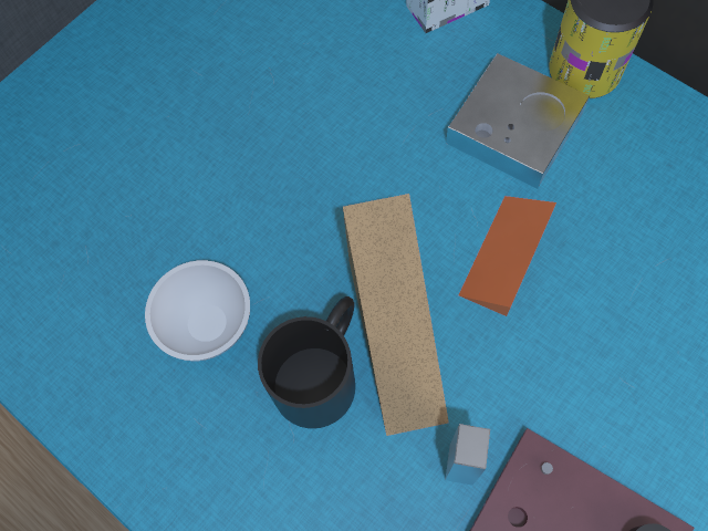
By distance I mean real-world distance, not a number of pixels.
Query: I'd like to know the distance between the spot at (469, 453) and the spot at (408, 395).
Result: Approx. 0.107 m.
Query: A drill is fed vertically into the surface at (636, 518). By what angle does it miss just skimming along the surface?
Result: Approx. 90°.
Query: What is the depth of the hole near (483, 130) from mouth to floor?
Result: Approx. 0.013 m.
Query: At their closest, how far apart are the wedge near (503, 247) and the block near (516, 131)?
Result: Approx. 0.020 m.
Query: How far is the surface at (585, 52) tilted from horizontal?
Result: Approx. 90°.
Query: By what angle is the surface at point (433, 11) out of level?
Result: Approx. 90°.
